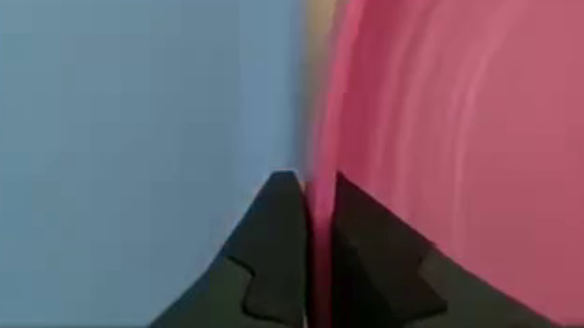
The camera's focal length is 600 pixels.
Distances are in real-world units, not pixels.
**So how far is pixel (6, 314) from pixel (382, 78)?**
5.8 in

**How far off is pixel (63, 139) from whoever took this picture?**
7.9 in

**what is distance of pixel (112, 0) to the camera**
8.3 in

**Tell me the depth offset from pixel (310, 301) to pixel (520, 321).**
-0.9 in

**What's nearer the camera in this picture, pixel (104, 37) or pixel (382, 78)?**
Pixel (382, 78)

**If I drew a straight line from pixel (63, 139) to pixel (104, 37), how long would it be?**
1.6 in

